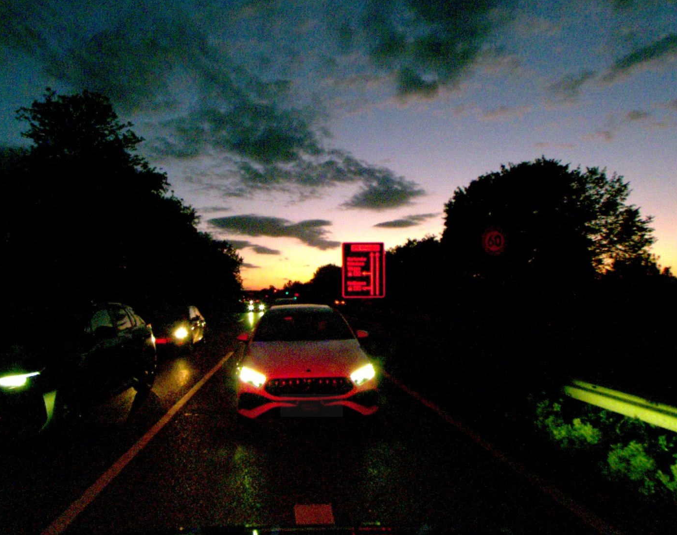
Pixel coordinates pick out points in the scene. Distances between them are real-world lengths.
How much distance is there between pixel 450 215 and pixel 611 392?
38.2 m

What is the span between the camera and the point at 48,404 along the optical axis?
13.6 feet

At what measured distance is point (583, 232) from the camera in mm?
30478

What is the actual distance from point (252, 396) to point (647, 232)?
112 feet

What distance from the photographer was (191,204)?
60.5 m

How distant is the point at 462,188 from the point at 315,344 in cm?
3627

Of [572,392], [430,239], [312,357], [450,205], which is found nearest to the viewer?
[572,392]

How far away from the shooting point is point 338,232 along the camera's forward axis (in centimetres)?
2648

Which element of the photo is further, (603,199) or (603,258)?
(603,258)

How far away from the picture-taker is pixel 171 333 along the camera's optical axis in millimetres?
12453

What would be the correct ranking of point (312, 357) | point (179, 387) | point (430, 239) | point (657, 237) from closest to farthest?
point (312, 357), point (179, 387), point (657, 237), point (430, 239)

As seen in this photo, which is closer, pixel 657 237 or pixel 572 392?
pixel 572 392

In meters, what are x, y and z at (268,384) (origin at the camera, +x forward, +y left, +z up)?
(4.89, 0.81, -1.33)

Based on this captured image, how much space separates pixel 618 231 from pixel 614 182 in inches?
175

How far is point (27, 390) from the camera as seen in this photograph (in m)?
3.86

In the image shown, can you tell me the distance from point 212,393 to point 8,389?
13.3 feet

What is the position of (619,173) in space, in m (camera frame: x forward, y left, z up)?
(32.24, -17.90, 5.97)

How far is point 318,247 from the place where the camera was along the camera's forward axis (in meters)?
26.7

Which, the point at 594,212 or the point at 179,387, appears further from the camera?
the point at 594,212

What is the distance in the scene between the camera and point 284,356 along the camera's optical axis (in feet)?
18.9

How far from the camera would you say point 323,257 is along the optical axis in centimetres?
2662

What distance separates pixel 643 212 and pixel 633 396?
3189 cm

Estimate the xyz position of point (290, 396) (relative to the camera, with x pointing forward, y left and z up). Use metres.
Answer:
(4.95, 0.57, -1.47)
